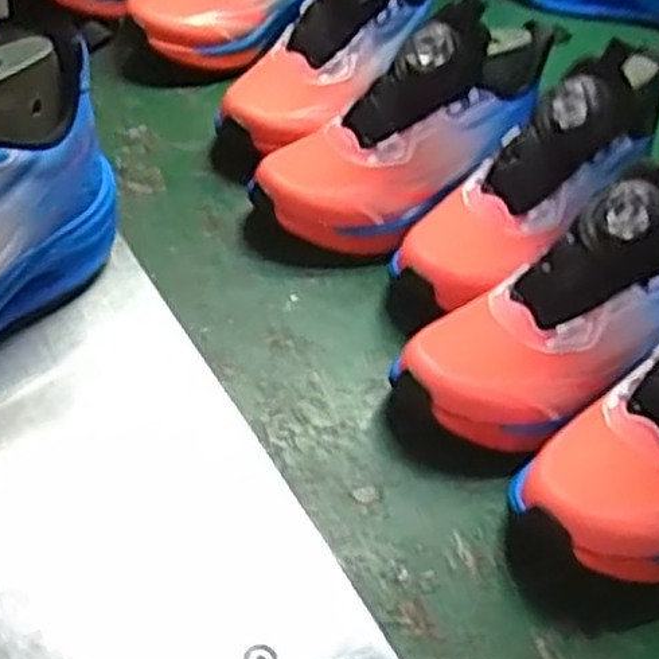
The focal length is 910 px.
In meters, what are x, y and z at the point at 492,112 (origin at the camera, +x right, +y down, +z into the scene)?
(0.106, -0.142, 0.673)

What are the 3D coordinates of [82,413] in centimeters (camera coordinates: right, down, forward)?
(-12.9, 4.4, 46.8)

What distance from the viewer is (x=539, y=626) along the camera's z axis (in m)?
0.456

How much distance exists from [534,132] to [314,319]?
172 millimetres

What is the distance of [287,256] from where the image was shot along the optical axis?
641 millimetres

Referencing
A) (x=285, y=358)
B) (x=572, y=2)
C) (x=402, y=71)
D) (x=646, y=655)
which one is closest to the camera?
(x=646, y=655)

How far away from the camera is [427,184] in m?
0.656

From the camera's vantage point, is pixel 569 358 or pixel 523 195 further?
pixel 523 195

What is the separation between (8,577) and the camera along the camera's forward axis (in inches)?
15.22

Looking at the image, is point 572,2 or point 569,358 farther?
point 572,2

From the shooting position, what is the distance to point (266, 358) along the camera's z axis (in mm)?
566

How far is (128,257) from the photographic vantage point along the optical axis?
0.565 metres

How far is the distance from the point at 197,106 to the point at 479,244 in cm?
28.7

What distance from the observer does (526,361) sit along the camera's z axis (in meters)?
0.531

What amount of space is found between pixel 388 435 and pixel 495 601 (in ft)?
0.385

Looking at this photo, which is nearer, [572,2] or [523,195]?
[523,195]

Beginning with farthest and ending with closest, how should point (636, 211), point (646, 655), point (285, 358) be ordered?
1. point (285, 358)
2. point (636, 211)
3. point (646, 655)

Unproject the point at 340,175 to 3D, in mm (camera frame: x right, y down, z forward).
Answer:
(5, -99, 641)

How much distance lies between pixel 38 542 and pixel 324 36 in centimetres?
45.0

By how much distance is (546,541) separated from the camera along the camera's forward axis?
0.494 meters

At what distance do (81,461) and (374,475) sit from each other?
165 mm

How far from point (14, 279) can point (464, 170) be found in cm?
32.2

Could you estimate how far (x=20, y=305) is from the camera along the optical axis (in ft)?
1.616
